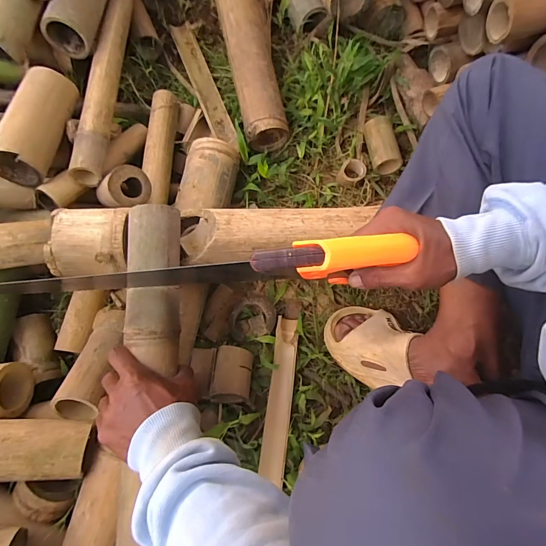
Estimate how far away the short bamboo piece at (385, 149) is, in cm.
68.6
